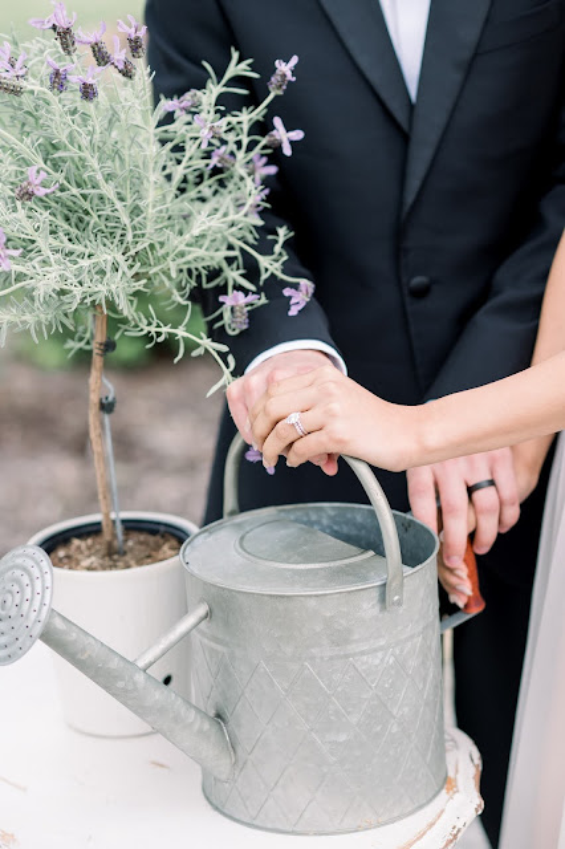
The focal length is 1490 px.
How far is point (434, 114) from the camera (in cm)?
134.7
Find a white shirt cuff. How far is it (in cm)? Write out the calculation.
Location: (300, 346)
Opposite edges: (250, 362), (337, 353)
Size in the image = √((337 − 250)² + (362 − 353)²) = 87 px
True size ≈ 7.6 cm
Distance from the camera = focal length × true size / size in the image = 1490 × 7.6 / 87 = 130.2 cm
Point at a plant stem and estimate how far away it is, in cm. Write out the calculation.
Location: (97, 430)
Opposite edges: (97, 308), (108, 552)
Size in the image = √((108 − 97)² + (552 − 308)²) = 244 px
True size ≈ 21.0 cm
Distance from the camera = focal length × true size / size in the image = 1490 × 21.0 / 244 = 128.2 cm
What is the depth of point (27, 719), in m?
1.304
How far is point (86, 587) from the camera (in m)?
1.221
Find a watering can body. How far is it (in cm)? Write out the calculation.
Location: (321, 679)
Opposite edges: (300, 507), (340, 831)
Size in the image = √((340 − 300)² + (831 − 507)²) = 326 px
True size ≈ 24.4 cm
Distance from the camera = focal length × true size / size in the image = 1490 × 24.4 / 326 = 111.5 cm
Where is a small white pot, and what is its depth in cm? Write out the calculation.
Location: (120, 621)
Opposite edges: (109, 735), (127, 512)
Size in the image = √((127 − 109)² + (735 − 512)²) = 224 px
True size ≈ 18.6 cm
Distance from the camera = focal length × true size / size in the image = 1490 × 18.6 / 224 = 123.7 cm
